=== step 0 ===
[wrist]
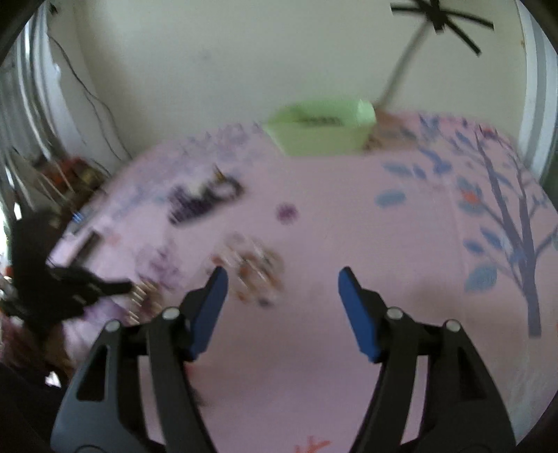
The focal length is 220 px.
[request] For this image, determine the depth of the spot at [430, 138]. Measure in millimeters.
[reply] 299 mm
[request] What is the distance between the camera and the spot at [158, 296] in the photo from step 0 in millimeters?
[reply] 190 mm
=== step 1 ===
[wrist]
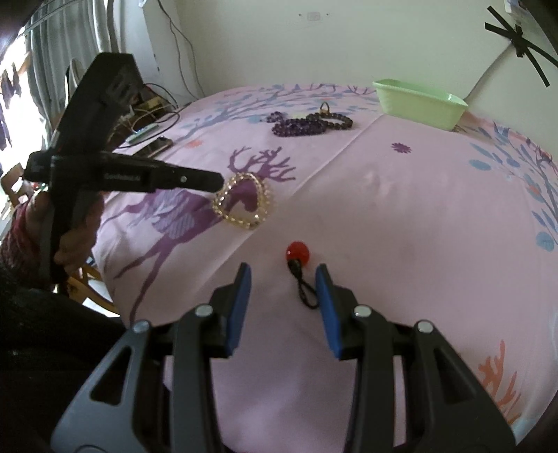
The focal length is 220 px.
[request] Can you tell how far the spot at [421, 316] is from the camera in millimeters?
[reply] 96 mm
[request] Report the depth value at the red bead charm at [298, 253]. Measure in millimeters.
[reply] 132 mm
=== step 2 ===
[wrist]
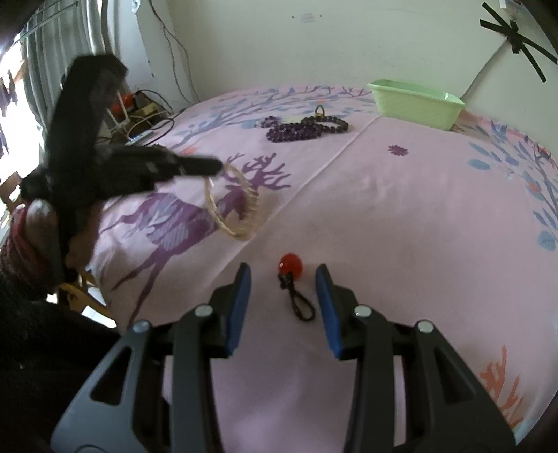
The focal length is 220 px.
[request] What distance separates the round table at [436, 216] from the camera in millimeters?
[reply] 139 mm
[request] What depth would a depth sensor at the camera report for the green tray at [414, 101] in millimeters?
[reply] 247 mm
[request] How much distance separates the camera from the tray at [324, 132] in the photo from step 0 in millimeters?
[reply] 276 mm
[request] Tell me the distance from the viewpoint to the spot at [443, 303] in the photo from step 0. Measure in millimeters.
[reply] 121 mm
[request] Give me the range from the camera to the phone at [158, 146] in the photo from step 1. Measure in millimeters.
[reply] 329 mm
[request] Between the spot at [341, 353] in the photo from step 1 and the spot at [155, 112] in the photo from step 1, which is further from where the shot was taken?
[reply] the spot at [155, 112] in the photo from step 1
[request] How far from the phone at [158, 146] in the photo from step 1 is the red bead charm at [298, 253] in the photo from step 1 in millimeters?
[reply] 344 mm
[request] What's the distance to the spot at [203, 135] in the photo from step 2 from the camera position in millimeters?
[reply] 353 mm
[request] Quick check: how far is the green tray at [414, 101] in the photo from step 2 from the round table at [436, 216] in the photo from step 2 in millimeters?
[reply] 225 mm
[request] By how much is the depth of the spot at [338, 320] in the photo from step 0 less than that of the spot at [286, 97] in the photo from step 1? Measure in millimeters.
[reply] 303 mm
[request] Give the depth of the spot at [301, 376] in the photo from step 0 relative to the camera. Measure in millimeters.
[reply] 118 mm
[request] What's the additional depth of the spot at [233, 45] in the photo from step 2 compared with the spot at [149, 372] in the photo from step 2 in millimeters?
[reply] 458 mm
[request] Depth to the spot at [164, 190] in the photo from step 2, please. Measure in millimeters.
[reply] 242 mm
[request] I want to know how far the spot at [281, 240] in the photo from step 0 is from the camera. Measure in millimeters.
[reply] 208 mm
